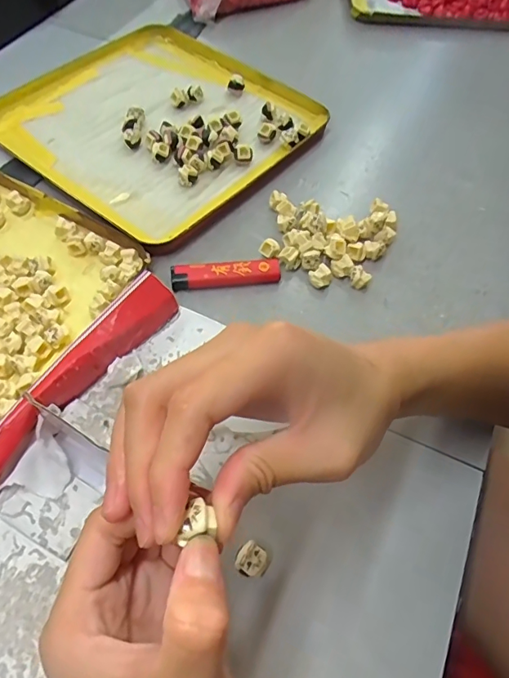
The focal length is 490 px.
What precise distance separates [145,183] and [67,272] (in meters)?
0.106

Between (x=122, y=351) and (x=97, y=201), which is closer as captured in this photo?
(x=122, y=351)

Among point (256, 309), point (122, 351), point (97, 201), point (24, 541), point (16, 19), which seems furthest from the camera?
point (16, 19)

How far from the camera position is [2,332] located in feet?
1.011

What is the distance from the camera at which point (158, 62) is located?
1.661ft

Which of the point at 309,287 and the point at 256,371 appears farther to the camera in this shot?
the point at 309,287

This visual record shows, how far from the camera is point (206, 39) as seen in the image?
0.565 metres

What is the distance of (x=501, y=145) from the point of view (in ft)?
2.317

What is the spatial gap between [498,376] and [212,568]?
0.599 ft

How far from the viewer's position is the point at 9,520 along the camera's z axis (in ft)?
0.847

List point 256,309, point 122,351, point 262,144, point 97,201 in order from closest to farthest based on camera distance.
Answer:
point 122,351 → point 256,309 → point 97,201 → point 262,144

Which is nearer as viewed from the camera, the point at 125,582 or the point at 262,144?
the point at 125,582

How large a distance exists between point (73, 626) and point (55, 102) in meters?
0.438

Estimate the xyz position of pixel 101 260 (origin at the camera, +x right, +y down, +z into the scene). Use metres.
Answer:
(-0.113, -0.059, 0.357)

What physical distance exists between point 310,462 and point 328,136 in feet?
1.228

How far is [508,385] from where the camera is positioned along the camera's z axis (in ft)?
0.885

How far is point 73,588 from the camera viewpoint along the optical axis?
171mm

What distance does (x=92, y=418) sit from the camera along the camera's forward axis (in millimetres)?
291

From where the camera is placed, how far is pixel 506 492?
39.6 centimetres

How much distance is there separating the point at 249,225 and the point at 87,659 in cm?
31.4

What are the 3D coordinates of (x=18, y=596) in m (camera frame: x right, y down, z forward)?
(-0.119, 0.130, 0.242)

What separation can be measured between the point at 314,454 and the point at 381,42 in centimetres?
56.9

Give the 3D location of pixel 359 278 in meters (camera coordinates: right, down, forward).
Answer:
(0.076, -0.044, 0.359)
